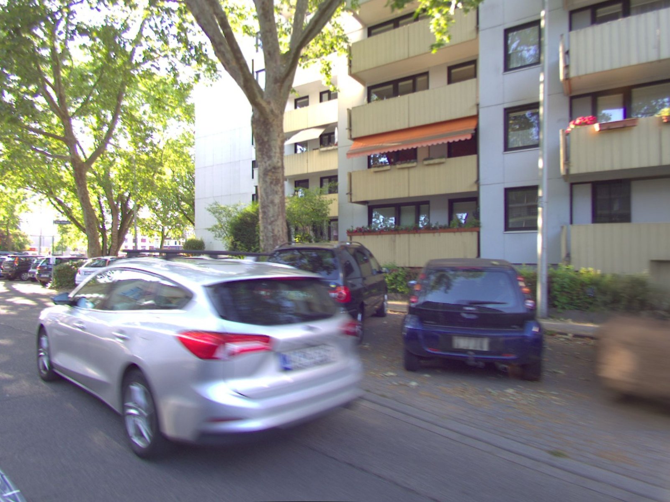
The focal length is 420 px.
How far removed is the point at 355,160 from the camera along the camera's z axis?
2008 centimetres

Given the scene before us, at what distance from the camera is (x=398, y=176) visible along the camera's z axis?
17.1m

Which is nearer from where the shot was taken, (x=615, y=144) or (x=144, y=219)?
(x=615, y=144)

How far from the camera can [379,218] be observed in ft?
64.9

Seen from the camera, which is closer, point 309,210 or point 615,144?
point 615,144

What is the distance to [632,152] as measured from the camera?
38.8 ft

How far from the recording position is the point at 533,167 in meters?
14.6

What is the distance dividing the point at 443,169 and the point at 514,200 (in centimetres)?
292

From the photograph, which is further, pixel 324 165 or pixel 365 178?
pixel 324 165

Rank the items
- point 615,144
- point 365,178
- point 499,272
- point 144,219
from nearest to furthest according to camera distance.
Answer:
point 499,272 < point 615,144 < point 365,178 < point 144,219

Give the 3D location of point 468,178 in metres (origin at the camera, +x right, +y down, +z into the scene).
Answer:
(4.92, -2.59, 15.76)

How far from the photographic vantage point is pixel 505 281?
541cm

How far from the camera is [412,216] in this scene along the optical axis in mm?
18970

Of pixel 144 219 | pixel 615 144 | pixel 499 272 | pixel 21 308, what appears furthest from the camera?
pixel 144 219

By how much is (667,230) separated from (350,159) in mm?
12389

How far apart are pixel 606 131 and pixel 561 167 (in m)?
2.18

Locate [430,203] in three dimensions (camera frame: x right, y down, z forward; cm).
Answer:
(407, -198, 1821)

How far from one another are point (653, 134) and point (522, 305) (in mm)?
9708

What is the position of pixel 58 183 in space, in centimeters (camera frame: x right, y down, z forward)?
(-2752, -654, 3992)

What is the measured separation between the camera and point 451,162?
1609 cm

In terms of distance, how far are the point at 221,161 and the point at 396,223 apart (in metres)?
22.2

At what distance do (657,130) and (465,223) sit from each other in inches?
233

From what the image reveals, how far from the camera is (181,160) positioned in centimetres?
4708
